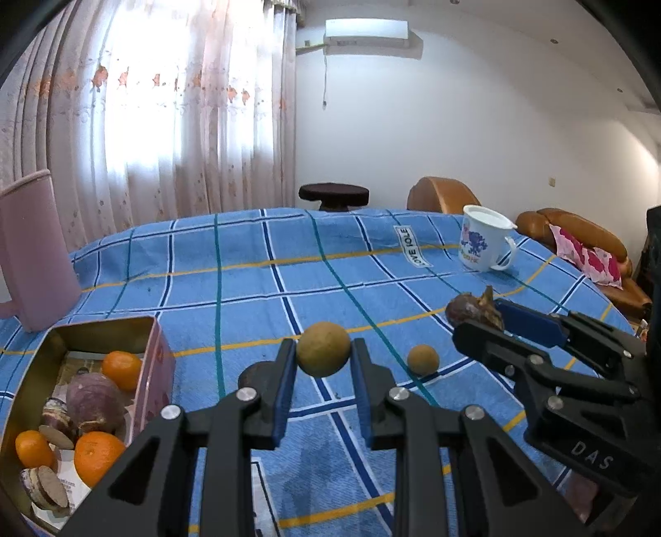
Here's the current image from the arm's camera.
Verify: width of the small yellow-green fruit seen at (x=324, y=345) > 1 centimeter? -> Yes
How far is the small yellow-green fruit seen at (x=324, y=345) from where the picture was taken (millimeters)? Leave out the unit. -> 107
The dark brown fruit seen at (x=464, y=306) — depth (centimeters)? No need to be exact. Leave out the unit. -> 12
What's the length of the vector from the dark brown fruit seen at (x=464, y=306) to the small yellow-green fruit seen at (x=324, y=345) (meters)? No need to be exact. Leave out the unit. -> 0.08
